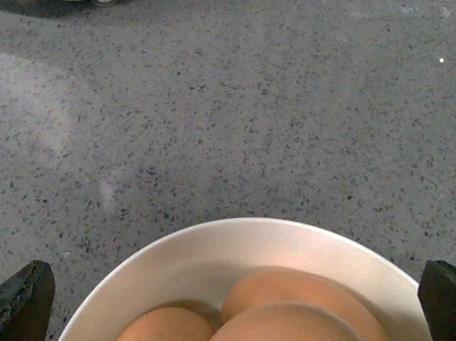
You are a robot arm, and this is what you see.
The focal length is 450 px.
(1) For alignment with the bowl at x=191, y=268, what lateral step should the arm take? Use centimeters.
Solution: left 0.8 centimeters
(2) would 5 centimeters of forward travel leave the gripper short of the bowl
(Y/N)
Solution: N
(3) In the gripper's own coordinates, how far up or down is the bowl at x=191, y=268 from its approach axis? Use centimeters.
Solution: down 2.5 centimeters
